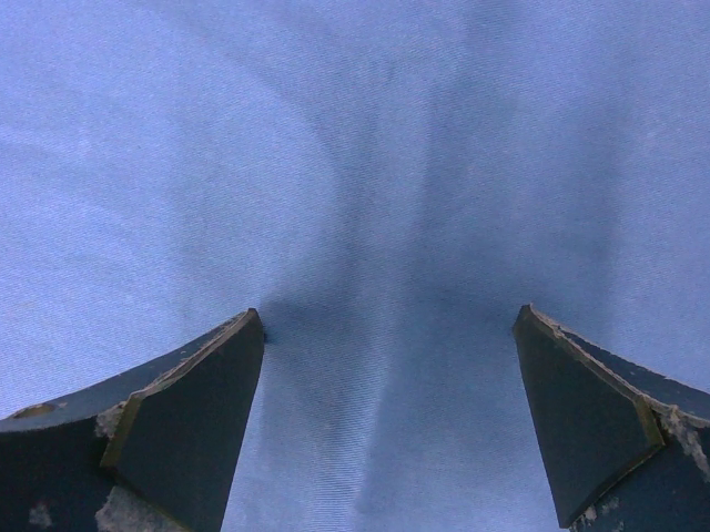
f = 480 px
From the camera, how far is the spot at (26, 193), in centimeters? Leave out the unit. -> 16.3
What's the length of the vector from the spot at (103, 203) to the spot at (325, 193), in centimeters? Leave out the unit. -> 7.2
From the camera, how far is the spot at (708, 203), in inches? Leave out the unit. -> 5.7
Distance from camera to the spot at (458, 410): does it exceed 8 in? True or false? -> False
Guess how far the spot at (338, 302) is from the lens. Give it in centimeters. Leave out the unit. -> 15.6
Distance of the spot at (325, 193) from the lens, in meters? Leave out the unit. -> 0.155
